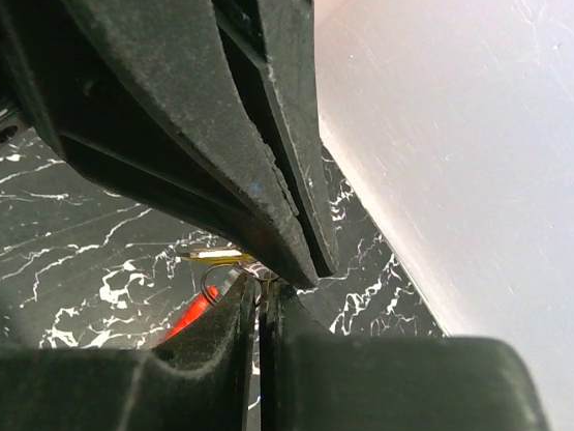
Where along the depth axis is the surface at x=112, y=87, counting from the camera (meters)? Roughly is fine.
around 0.09 m
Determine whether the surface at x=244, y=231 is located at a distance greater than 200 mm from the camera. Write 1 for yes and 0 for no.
0
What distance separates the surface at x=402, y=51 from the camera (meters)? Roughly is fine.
around 0.54 m
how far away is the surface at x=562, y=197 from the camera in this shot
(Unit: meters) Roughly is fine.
around 0.49 m
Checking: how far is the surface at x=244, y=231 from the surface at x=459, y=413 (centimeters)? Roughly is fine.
around 9 cm
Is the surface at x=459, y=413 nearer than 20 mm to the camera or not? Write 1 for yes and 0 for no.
0
